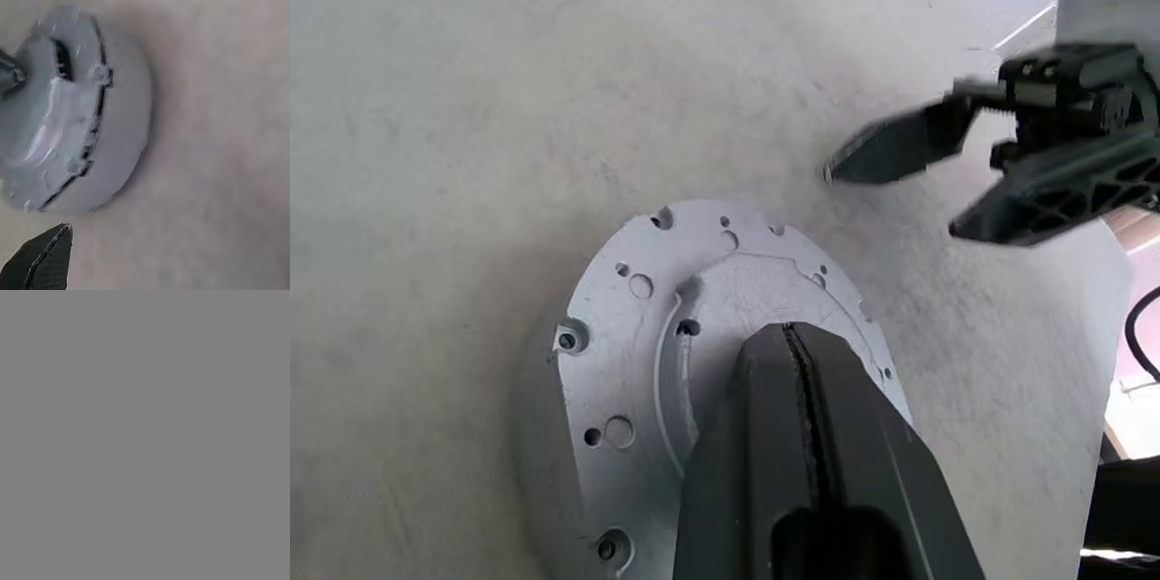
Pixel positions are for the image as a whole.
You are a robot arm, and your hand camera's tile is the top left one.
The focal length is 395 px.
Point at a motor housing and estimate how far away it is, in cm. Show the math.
Pixel: (122, 135)
Endpoints: (38, 211), (109, 26)
Apparent span = sqrt((109 - 38)**2 + (211 - 26)**2) = 198 px
Physical span ~ 7.6 cm
Distance from the camera = focal length * physical span / apparent span = 395 * 7.6 / 198 = 15.2 cm
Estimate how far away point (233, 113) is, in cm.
13.3
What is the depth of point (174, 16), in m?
0.160
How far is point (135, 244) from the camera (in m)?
0.157
